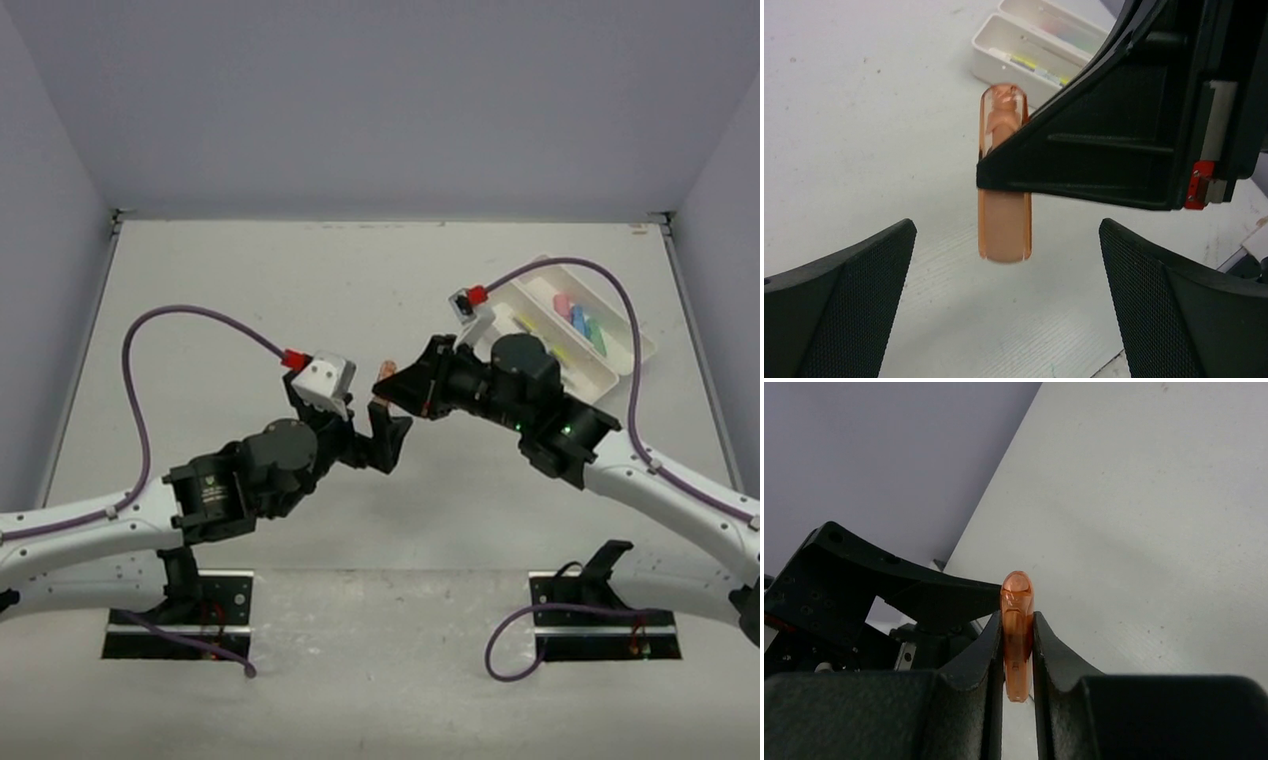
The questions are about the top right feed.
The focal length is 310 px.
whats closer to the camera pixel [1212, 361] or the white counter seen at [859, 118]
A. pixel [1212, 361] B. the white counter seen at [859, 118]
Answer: A
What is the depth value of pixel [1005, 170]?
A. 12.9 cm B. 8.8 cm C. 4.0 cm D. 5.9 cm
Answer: A
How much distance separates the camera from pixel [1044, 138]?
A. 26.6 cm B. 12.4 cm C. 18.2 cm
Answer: B
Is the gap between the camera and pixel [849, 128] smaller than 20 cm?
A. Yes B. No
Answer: B
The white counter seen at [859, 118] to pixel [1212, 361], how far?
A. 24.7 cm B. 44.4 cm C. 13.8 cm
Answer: B
